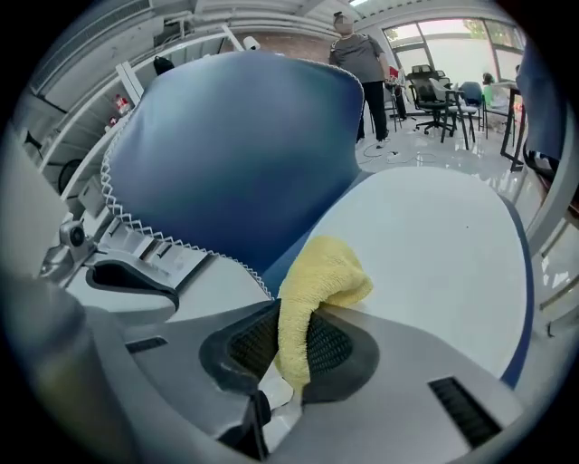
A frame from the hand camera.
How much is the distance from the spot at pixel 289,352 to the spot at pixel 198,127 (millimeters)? 267
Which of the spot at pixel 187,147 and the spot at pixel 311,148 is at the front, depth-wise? spot at pixel 187,147
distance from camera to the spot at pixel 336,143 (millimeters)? 270
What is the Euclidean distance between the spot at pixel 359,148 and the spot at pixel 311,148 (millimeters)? 2020
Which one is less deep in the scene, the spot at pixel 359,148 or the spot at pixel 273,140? spot at pixel 273,140
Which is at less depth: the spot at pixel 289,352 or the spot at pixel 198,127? spot at pixel 289,352
